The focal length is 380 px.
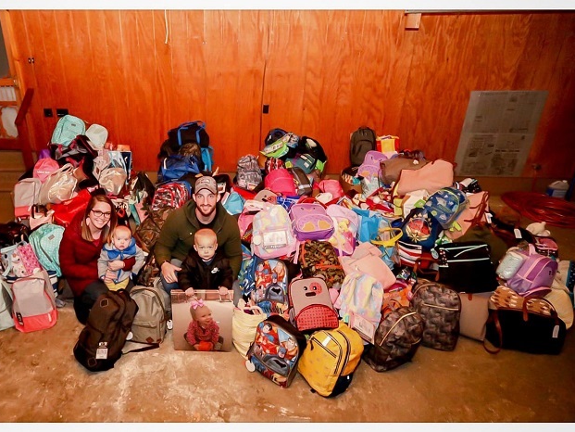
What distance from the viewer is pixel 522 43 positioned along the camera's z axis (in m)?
4.64

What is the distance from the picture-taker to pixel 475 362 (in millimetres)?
2865

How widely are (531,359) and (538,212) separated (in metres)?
2.70

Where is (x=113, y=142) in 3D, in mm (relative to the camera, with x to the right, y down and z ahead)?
(-2265, -957, 4892)

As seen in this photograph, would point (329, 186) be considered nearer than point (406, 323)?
No

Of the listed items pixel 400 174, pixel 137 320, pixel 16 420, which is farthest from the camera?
pixel 400 174

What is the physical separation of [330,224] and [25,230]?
272cm

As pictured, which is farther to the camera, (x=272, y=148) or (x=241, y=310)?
(x=272, y=148)

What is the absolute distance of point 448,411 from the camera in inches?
98.4

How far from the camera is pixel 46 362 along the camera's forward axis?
102 inches

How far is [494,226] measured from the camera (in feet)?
11.7

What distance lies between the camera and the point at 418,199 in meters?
3.81

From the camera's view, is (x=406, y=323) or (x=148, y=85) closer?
(x=406, y=323)

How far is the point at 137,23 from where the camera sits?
4.29m

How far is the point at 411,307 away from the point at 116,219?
2.38 m

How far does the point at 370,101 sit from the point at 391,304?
9.60ft

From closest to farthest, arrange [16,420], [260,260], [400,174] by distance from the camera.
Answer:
[16,420] < [260,260] < [400,174]

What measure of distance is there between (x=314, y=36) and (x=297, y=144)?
1.26m

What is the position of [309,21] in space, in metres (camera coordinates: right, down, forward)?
(0.26, -2.25, 4.40)

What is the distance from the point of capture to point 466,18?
14.7 ft

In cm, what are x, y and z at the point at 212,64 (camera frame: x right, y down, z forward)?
(-91, -183, 456)

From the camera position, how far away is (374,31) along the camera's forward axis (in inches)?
178

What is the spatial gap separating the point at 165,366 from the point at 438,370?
1.96m
